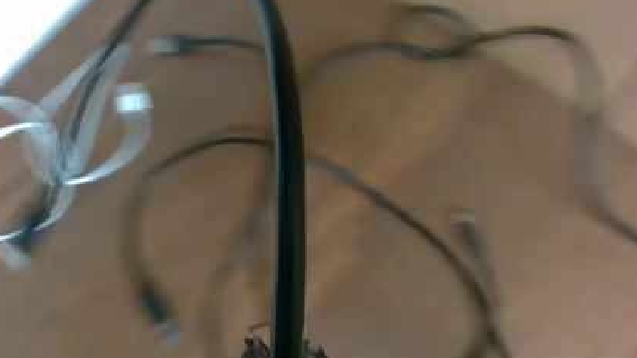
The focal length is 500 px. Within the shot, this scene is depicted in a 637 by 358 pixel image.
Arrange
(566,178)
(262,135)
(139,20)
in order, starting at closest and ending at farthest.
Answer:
1. (566,178)
2. (262,135)
3. (139,20)

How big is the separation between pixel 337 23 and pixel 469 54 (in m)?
0.108

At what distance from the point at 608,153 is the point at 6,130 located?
1.569ft

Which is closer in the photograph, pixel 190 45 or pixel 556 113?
pixel 556 113

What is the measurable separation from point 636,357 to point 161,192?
0.338 m

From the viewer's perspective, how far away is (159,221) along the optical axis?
1.239ft

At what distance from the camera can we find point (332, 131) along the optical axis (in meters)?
0.388

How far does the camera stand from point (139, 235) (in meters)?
0.376

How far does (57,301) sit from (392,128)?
0.287m

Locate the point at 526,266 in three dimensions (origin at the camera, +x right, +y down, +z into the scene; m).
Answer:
(0.135, 0.058, 0.337)

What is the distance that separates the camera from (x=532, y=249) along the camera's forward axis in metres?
0.340

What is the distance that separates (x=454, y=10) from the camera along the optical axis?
1.303 feet

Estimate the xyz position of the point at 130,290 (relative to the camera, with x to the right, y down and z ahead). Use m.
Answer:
(-0.142, 0.084, 0.360)

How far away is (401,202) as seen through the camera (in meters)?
0.362

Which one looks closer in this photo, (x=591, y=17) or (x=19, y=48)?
(x=591, y=17)

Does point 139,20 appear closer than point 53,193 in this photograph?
No

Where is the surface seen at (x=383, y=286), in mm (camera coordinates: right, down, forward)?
(43, 73, 342)

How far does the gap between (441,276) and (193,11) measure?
1.009ft

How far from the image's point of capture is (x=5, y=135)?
42.3cm

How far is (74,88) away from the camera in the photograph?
0.433m

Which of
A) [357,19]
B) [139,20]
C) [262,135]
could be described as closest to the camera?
[262,135]

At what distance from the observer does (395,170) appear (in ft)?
1.217

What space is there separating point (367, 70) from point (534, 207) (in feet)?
0.520
